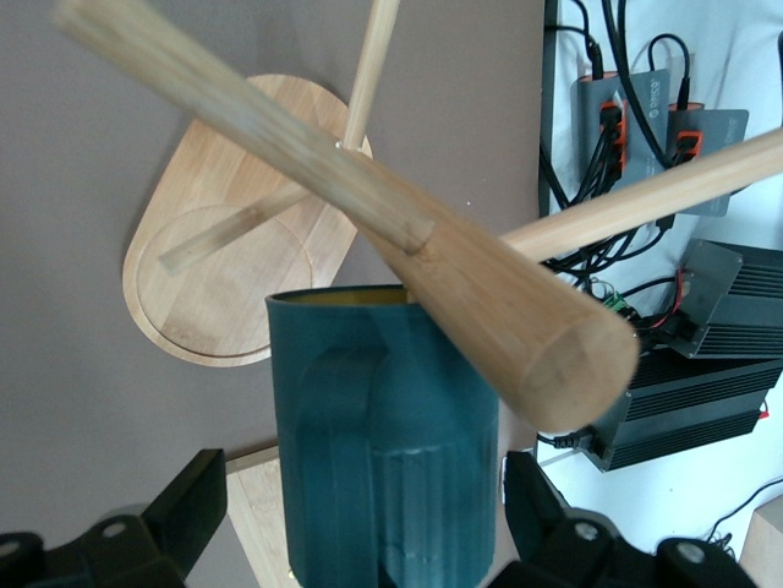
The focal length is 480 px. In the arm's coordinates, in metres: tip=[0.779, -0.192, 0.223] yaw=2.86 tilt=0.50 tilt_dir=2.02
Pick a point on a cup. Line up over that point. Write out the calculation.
Cup: pixel (379, 453)
Spot straight below the gripper: (365, 478)
Error right in the image ≈ -0.004 m
Error up in the image ≈ 0.043 m
Image right, in the arm's axes = (cos(yaw), sin(yaw)) = (cos(2.86), sin(2.86)) = (-0.961, 0.278)
Image up, in the arm's axes = (-sin(yaw), cos(yaw)) = (-0.278, -0.961)
Move = error right · image right + error up · image up = -0.004 · (-0.961, 0.278) + 0.043 · (-0.278, -0.961) = (-0.008, -0.042) m
New position = tip + move = (0.779, -0.192) + (-0.008, -0.042) = (0.771, -0.234) m
Length of the move = √((-0.008)² + (-0.042)²) = 0.043 m
Lined up to begin with (within 0.02 m)? 0.043 ≥ 0.02, so no
